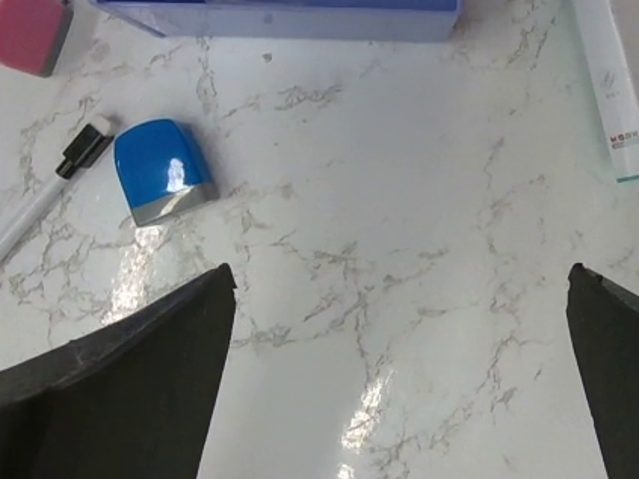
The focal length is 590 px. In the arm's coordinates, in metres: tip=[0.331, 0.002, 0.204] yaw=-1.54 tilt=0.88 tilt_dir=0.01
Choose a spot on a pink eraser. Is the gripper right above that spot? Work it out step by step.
Pink eraser: at (14, 26)
Where the gripper would land: (396, 242)
Error right in the picture ≈ -0.192 m
Error up in the picture ≈ 0.113 m
Picture right, in the arm's axes = (cos(yaw), sin(yaw)) = (cos(-1.54), sin(-1.54)) = (0.031, -1.000)
Picture up, in the arm's axes = (-sin(yaw), cos(yaw)) = (1.000, 0.031)
Move = error right × picture right + error up × picture up = -0.192 × (0.031, -1.000) + 0.113 × (1.000, 0.031) = (0.107, 0.196) m
Goal = tip + move = (0.331, 0.002) + (0.107, 0.196) = (0.438, 0.198) m
Distance to move = √(0.107² + 0.196²) = 0.223 m
Lined up (within 0.02 m)? 0.223 ≥ 0.02, so no
